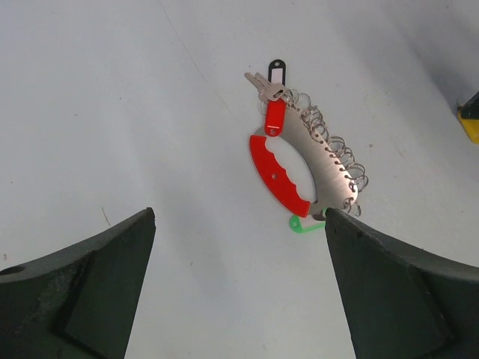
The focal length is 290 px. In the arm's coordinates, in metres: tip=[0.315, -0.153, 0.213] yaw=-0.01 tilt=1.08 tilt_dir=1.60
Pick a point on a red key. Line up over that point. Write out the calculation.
Red key: pixel (275, 117)
Where the gripper would land: (256, 227)
Gap right in the image ≈ 0.027 m
Gap up in the image ≈ 0.131 m
Image right, in the arm's axes = (cos(yaw), sin(yaw)) = (cos(-0.01), sin(-0.01)) = (1.000, -0.010)
Image up, in the arm's axes = (-sin(yaw), cos(yaw)) = (0.010, 1.000)
Move = gap right × image right + gap up × image up = 0.027 × (1.000, -0.010) + 0.131 × (0.010, 1.000) = (0.028, 0.131) m
Target = tip + move = (0.315, -0.153) + (0.028, 0.131) = (0.343, -0.022) m
Distance to move = √(0.028² + 0.131²) = 0.134 m
Lined up before moving (within 0.02 m)? 0.134 ≥ 0.02, so no
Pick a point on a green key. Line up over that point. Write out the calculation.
Green key: pixel (303, 224)
Where the gripper would land: (256, 227)
Gap right in the image ≈ 0.056 m
Gap up in the image ≈ 0.002 m
Image right, in the arm's axes = (cos(yaw), sin(yaw)) = (cos(-0.01), sin(-0.01)) = (1.000, -0.010)
Image up, in the arm's axes = (-sin(yaw), cos(yaw)) = (0.010, 1.000)
Move = gap right × image right + gap up × image up = 0.056 × (1.000, -0.010) + 0.002 × (0.010, 1.000) = (0.056, 0.001) m
Target = tip + move = (0.315, -0.153) + (0.056, 0.001) = (0.371, -0.152) m
Distance to move = √(0.056² + 0.001²) = 0.056 m
Lined up before moving (within 0.02 m)? 0.056 ≥ 0.02, so no
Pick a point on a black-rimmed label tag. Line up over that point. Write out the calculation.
Black-rimmed label tag: pixel (277, 72)
Where the gripper would land: (256, 227)
Gap right in the image ≈ 0.032 m
Gap up in the image ≈ 0.195 m
Image right, in the arm's axes = (cos(yaw), sin(yaw)) = (cos(-0.01), sin(-0.01)) = (1.000, -0.010)
Image up, in the arm's axes = (-sin(yaw), cos(yaw)) = (0.010, 1.000)
Move = gap right × image right + gap up × image up = 0.032 × (1.000, -0.010) + 0.195 × (0.010, 1.000) = (0.034, 0.195) m
Target = tip + move = (0.315, -0.153) + (0.034, 0.195) = (0.349, 0.042) m
Distance to move = √(0.034² + 0.195²) = 0.198 m
Lined up before moving (within 0.02 m)? 0.198 ≥ 0.02, so no
